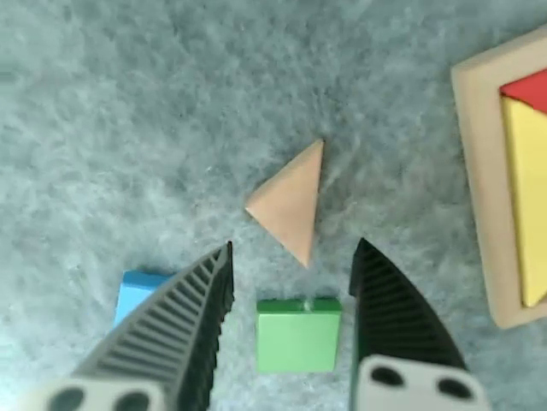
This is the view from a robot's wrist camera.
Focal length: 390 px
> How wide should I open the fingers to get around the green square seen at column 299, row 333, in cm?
approx. 3 cm
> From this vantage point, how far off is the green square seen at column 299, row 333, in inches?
approx. 6 in
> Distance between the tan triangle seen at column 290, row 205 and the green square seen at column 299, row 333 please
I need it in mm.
approx. 61 mm
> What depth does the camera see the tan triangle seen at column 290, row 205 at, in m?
approx. 0.13 m
